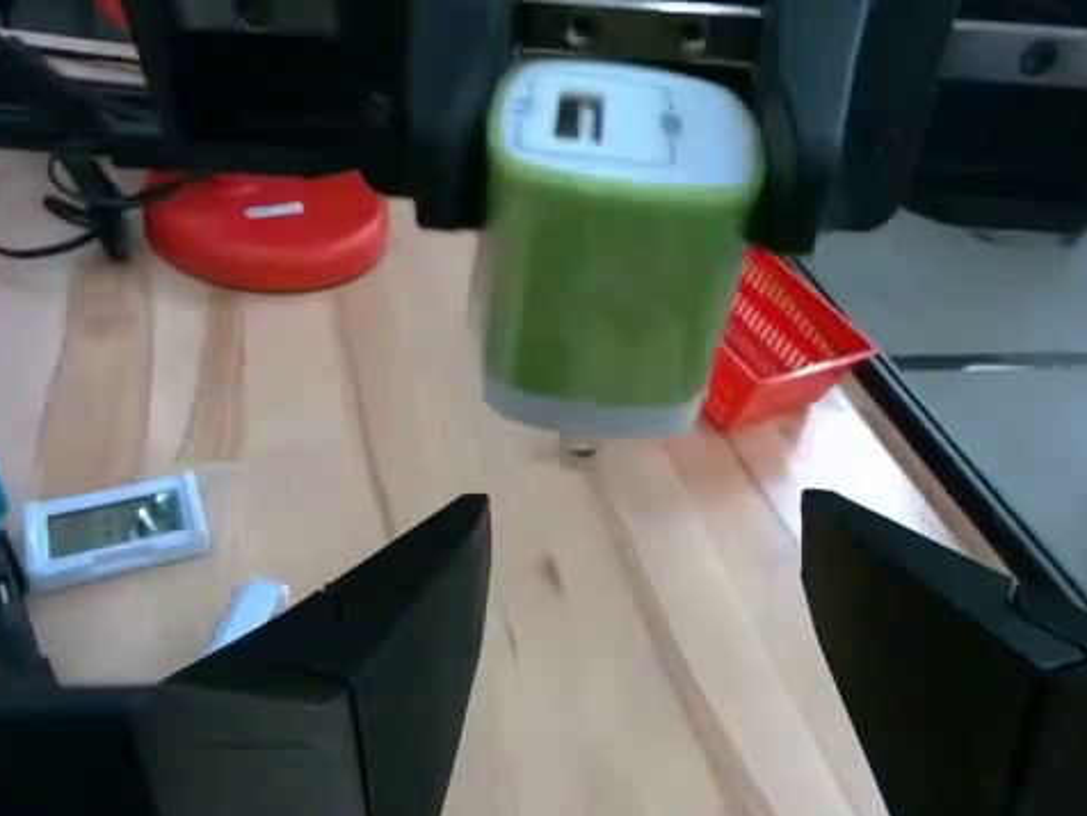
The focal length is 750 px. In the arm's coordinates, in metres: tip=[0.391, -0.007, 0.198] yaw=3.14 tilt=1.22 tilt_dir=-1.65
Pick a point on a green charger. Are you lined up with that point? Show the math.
Green charger: pixel (624, 140)
Going straight down, the gripper lands at: (663, 531)
Offset right in the picture ≈ -0.019 m
Offset up in the picture ≈ 0.000 m
Picture right, in the arm's axes = (cos(yaw), sin(yaw)) = (cos(3.14), sin(3.14)) = (-1.000, 0.002)
Picture up, in the arm's axes = (-sin(yaw), cos(yaw)) = (-0.002, -1.000)
Move = offset right × picture right + offset up × picture up = -0.019 × (-1.000, 0.002) + 0.000 × (-0.002, -1.000) = (0.019, 0.000) m
New position = tip + move = (0.391, -0.007) + (0.019, 0.000) = (0.410, -0.007) m
Length of the move = √(0.019² + 0.000²) = 0.019 m
Lined up (within 0.02 m)? 0.019 < 0.02, so yes
